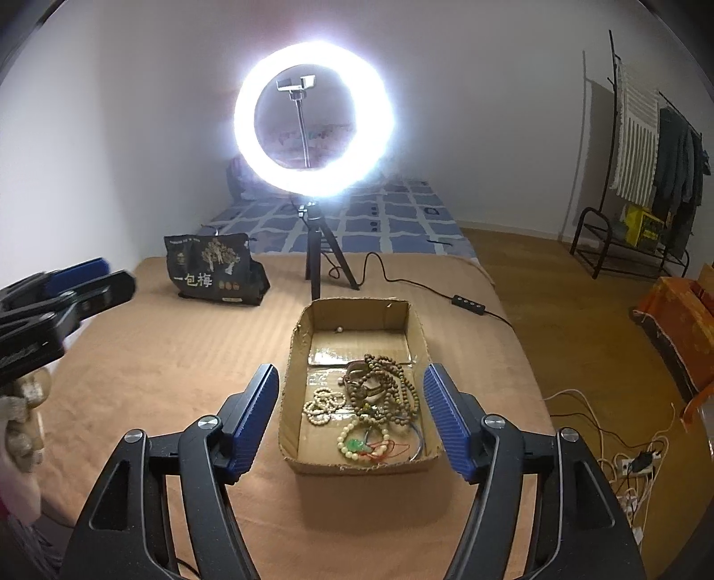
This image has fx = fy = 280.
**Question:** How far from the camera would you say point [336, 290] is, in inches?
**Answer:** around 22.4 in

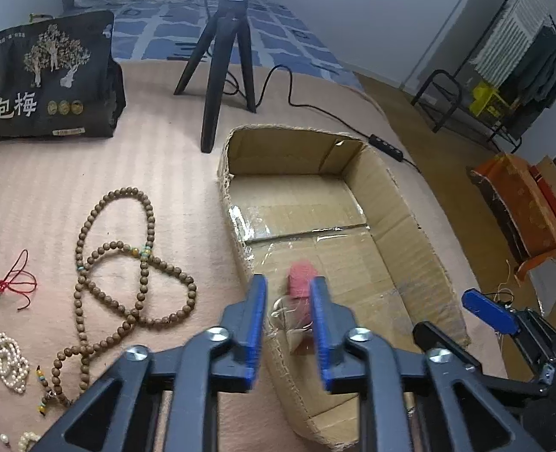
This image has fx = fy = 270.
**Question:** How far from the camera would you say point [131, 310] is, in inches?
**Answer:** around 6.6 in

